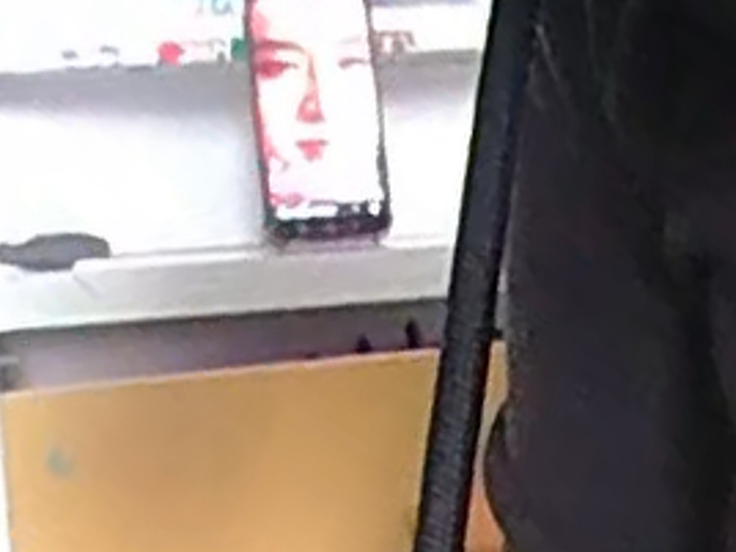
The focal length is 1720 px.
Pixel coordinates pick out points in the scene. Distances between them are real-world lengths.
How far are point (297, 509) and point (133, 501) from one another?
0.06 m

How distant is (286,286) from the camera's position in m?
0.87

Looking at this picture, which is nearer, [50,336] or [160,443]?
[160,443]

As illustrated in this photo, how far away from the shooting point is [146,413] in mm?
622

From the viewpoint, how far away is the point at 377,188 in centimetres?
101.9

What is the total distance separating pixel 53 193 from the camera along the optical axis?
1138 mm

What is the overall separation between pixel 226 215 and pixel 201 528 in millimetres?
578

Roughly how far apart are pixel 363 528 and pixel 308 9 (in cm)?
47.0

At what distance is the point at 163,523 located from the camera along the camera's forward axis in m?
0.61

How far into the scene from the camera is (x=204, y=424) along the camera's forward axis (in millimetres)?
625

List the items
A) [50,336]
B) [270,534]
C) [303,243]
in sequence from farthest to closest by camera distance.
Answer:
[303,243] → [50,336] → [270,534]

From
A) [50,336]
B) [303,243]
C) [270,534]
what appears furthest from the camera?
[303,243]

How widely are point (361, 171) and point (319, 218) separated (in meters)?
0.04

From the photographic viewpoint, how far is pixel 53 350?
2.605 feet

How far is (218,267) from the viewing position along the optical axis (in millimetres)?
860

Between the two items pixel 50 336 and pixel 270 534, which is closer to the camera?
pixel 270 534

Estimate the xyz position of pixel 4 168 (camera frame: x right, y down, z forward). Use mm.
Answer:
(-239, -70, 1132)

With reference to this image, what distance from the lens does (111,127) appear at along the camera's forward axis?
1144 millimetres

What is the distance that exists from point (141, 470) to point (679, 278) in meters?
0.39

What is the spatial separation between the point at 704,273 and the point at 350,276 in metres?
0.65

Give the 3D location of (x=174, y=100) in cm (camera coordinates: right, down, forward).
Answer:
(-13.1, -11.9, 116.4)

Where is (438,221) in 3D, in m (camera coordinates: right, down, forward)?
(0.041, -0.032, 1.014)
